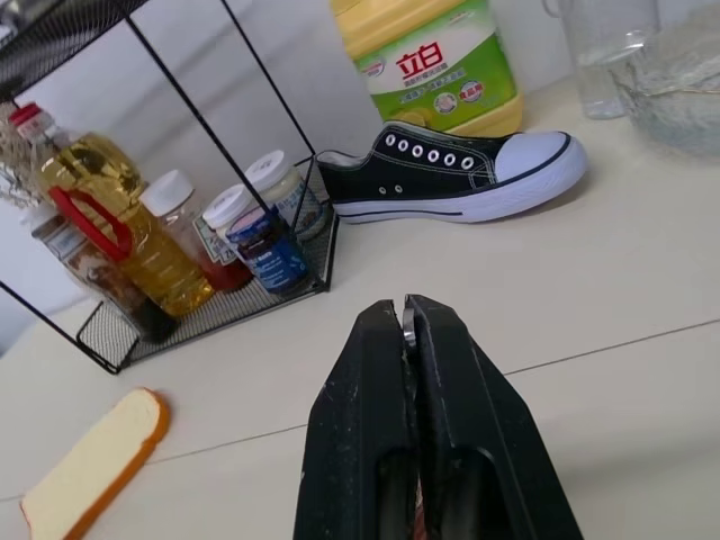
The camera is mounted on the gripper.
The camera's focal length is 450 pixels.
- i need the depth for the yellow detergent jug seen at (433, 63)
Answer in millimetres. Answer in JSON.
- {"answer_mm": 429}
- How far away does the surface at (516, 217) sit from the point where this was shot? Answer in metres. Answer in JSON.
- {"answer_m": 0.377}
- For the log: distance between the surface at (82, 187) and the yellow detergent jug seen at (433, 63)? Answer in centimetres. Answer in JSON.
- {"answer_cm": 38.0}
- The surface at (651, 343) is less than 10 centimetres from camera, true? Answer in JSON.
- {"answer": false}
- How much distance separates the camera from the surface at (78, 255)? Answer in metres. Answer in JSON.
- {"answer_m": 0.472}
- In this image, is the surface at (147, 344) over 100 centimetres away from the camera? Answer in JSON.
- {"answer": false}
